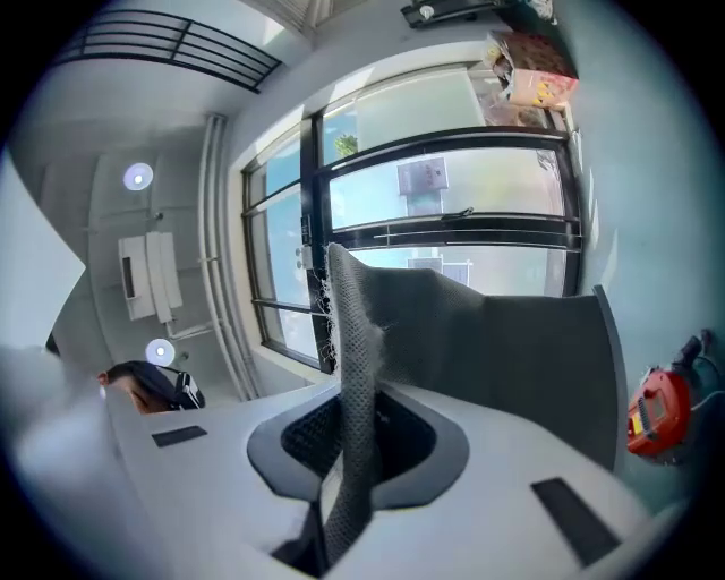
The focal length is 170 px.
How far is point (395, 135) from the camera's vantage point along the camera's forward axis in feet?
3.363

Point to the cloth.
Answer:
(499, 339)

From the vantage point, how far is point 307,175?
1.338 meters

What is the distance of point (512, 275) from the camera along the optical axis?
3.220ft

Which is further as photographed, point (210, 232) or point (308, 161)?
point (210, 232)

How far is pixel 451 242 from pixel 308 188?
1.279 metres

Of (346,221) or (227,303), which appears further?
(227,303)

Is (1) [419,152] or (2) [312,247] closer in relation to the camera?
(1) [419,152]

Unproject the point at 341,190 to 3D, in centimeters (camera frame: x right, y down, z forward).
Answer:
(-18.5, -85.2, 131.3)

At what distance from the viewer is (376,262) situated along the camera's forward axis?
1354 mm

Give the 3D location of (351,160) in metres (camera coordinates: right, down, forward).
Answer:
(-0.094, -1.050, 1.168)

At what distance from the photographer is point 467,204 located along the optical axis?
3.273 ft

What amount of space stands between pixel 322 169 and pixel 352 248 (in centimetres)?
75.9

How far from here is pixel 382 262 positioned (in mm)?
1337

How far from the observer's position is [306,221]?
1475mm

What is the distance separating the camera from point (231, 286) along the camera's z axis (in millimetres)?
2000

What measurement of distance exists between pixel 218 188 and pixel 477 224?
9.643 feet

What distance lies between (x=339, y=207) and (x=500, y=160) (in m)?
1.274
